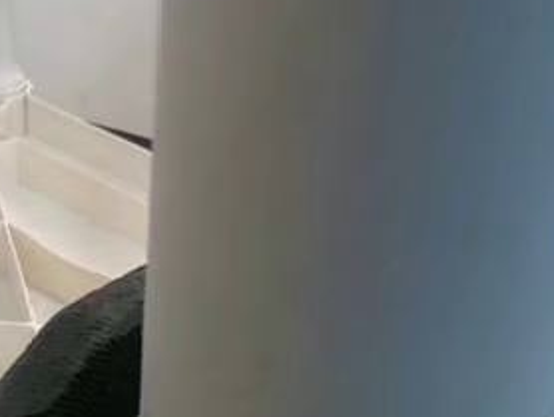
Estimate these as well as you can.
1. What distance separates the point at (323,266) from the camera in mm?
~55 millimeters.
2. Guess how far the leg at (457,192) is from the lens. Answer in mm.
~51 millimeters.
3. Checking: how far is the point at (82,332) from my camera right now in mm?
~74 millimeters.
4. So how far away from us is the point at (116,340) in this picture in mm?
~73 millimeters.
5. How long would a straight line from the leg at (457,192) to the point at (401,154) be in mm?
~4 millimeters.
